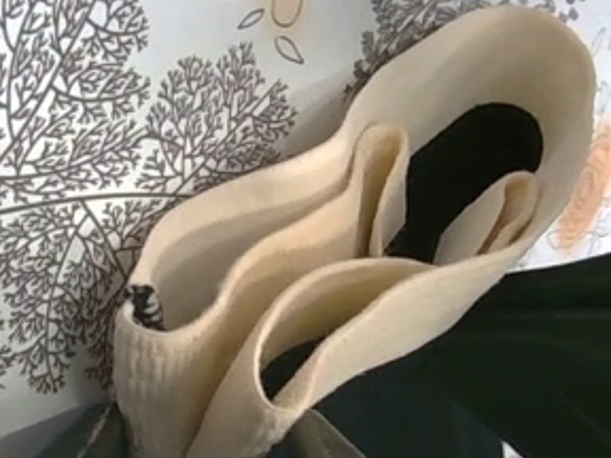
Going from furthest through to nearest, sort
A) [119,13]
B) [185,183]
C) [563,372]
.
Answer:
[563,372] → [185,183] → [119,13]

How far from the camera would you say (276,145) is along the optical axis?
16.2 centimetres

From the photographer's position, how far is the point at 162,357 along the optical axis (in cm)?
13.0

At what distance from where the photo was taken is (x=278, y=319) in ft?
0.454

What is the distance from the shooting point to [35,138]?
11.7 cm

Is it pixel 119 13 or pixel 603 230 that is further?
pixel 603 230

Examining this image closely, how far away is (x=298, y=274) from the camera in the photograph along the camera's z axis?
15.7 cm

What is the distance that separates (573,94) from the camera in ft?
0.625

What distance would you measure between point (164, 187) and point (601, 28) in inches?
7.14

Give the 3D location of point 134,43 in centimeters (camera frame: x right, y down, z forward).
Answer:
(-2.6, -2.8, 12.7)

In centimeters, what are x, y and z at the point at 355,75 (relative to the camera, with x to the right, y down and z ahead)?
(1.0, -3.1, 17.6)

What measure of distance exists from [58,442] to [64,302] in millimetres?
25

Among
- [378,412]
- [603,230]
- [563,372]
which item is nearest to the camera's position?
[563,372]

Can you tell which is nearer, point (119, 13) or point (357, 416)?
point (119, 13)

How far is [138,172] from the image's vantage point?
0.443 feet

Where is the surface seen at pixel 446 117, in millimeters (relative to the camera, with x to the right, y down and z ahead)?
(31, -24, 195)

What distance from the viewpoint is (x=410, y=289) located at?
14.9cm

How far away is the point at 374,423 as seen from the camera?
0.658ft

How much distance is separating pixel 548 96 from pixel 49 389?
0.413ft

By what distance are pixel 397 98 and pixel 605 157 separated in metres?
0.165

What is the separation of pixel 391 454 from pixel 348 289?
0.247 feet

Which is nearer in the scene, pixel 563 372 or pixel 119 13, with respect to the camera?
pixel 119 13
